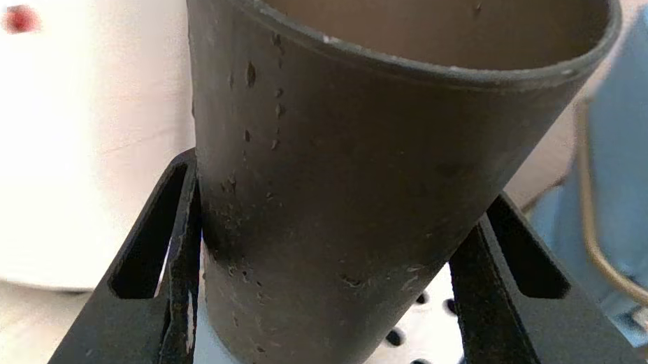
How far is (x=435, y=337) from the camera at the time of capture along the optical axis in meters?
0.19

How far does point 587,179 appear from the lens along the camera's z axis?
31.83 inches

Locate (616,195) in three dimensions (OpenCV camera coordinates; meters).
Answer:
(0.419, 0.019, 0.694)

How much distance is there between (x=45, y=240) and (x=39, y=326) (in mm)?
54

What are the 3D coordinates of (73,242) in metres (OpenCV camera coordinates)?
(-0.099, 0.024, 0.168)

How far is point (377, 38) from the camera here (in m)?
0.14

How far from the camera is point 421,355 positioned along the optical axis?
18.0cm

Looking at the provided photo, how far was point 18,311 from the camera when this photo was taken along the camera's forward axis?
7.63 inches

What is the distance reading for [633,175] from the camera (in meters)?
0.66

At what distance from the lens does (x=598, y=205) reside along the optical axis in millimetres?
740

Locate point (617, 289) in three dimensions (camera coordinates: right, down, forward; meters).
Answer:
(0.400, 0.148, 0.663)

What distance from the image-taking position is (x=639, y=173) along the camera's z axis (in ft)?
2.12

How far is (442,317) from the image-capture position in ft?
0.64

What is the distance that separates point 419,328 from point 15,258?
169 mm
